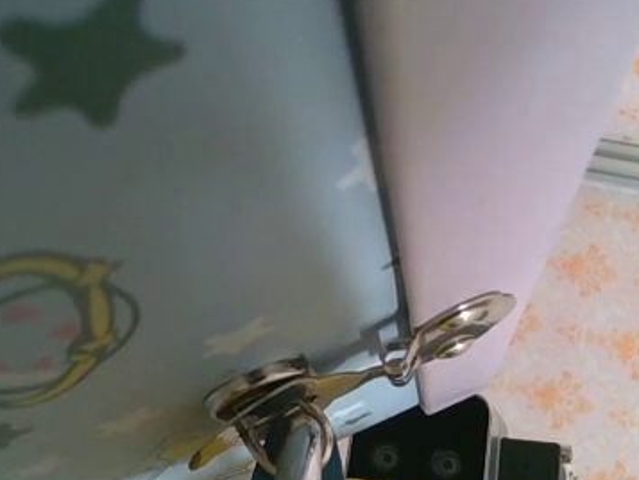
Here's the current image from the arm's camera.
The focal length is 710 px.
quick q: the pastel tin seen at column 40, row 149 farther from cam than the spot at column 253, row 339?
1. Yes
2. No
2
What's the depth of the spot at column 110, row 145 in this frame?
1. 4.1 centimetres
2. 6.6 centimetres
1
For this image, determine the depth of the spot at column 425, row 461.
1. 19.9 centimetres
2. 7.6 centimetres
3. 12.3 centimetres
1
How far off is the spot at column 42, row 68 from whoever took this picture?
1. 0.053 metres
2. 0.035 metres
2
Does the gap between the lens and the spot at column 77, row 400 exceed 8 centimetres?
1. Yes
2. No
2
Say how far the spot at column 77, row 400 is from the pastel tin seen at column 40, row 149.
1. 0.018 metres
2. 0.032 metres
2
